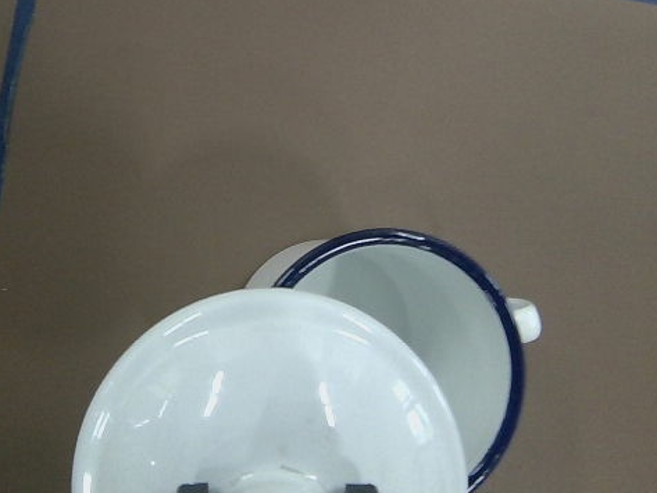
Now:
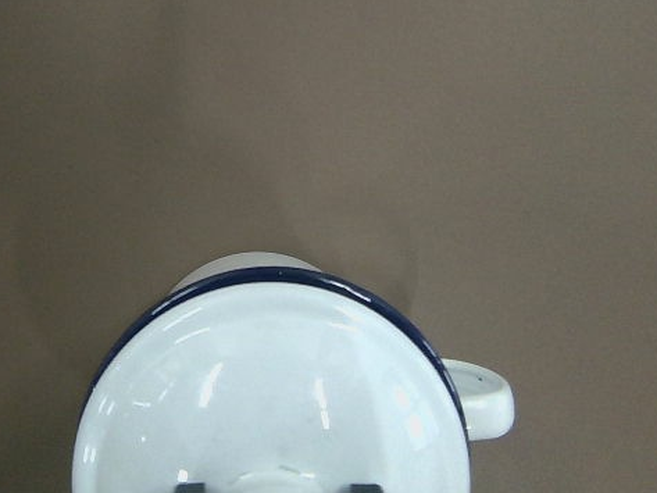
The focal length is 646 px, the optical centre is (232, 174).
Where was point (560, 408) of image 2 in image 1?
[574, 366]
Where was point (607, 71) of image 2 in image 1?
[581, 98]
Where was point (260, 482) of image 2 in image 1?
moved
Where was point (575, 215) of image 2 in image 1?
[569, 211]
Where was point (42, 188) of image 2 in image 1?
[147, 216]
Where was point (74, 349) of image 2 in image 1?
hidden
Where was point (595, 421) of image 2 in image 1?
[601, 374]
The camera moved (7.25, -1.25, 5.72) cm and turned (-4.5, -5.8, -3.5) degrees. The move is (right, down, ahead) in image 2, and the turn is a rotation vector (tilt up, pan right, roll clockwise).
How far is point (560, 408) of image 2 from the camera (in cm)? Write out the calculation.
Match in image 1: (574, 366)
Lens distortion: small
Corrected for the turn = (574, 366) rotated by (4.5, 5.8, 3.5) degrees = (642, 345)
Disparity in x = 642 - 560 = 82 px
Pixels from centre = 642 - 232 = 410 px
Depth = (focal length * move right - pixels from centre * move ahead) / disparity = (646 * 7.25 - 410 * 5.72) / 82 = (4683.5 - 2345.2) / 82 = 2338.3 / 82 = 28.5 cm
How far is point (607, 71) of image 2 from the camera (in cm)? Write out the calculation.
Match in image 1: (581, 98)
Lens distortion: small
Corrected for the turn = (581, 98) rotated by (4.5, 5.8, 3.5) degrees = (682, 65)
Disparity in x = 682 - 607 = 75 px
Pixels from centre = 682 - 232 = 450 px
Depth = (focal length * move right - pixels from centre * move ahead) / disparity = (646 * 7.25 - 450 * 5.72) / 75 = (4683.5 - 2574) / 75 = 2109.5 / 75 = 28.1 cm
